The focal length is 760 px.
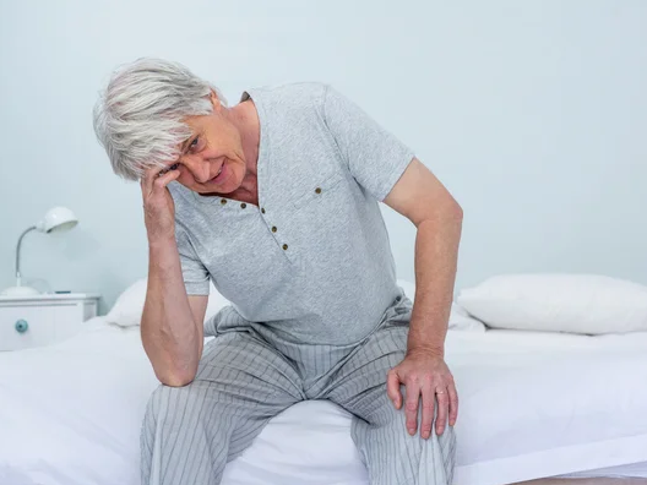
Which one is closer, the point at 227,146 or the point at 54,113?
the point at 227,146

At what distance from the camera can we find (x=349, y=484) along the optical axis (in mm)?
1197

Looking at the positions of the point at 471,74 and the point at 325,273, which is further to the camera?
the point at 471,74

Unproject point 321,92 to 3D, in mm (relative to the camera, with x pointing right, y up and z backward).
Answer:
(-3, 268, -1353)

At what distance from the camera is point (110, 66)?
3.11 m

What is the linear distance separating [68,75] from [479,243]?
1.80 m

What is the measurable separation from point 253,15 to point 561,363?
7.12ft

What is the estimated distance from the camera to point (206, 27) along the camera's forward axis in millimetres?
3077

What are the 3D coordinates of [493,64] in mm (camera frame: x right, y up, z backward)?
(666, 700, -2971)

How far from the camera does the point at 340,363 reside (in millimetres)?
1378

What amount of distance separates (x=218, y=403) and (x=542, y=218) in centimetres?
204

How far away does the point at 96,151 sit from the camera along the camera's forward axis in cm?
309

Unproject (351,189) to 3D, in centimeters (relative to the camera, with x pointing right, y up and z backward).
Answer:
(5, 9, -134)

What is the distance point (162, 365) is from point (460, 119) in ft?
6.77

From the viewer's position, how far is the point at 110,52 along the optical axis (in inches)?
122

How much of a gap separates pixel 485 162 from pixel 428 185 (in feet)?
5.70

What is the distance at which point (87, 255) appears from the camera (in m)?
3.07

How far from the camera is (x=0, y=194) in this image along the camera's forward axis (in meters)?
3.09

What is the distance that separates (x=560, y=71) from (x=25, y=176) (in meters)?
2.18

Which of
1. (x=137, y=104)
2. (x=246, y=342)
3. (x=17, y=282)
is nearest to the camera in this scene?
(x=137, y=104)

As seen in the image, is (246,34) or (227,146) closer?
(227,146)

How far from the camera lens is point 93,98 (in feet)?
10.1

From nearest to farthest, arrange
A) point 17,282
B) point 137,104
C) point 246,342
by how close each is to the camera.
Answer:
1. point 137,104
2. point 246,342
3. point 17,282
